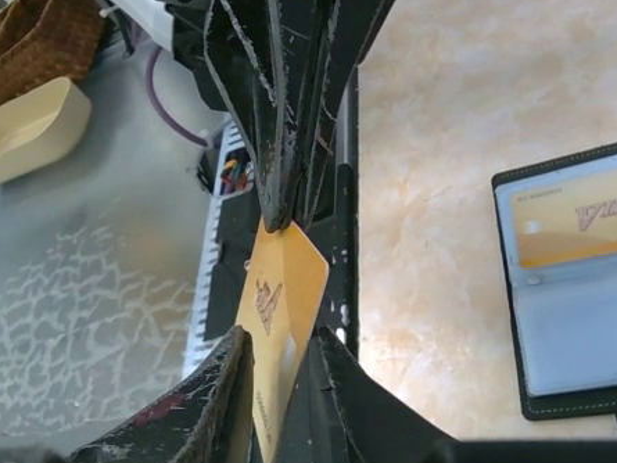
Measured from the camera, point (451,406) is thirty-two centimetres away.
Looking through the camera, point (307,96) is about seventeen centimetres away.
Looking through the camera, point (18,352) is about fifty-three centimetres away.
Between point (510,160) and point (426,65), the more distant from the lens is point (426,65).
Looking through the camera, point (225,442) is about ten centimetres away.
The camera sees point (347,221) at a depth of forty-four centimetres.
